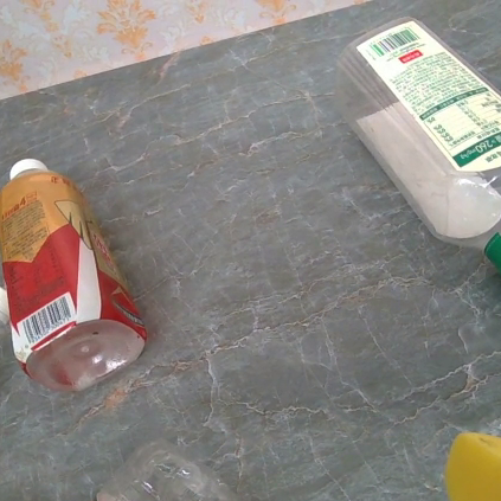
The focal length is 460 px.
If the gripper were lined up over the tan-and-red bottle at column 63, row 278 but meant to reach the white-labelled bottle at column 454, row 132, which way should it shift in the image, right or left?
Right.
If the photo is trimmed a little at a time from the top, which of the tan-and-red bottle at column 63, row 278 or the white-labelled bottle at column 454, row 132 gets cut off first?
The white-labelled bottle.
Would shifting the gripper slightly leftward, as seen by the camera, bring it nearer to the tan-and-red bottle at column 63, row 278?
Yes.
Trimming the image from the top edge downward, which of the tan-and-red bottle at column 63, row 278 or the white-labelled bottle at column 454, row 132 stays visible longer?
The tan-and-red bottle.
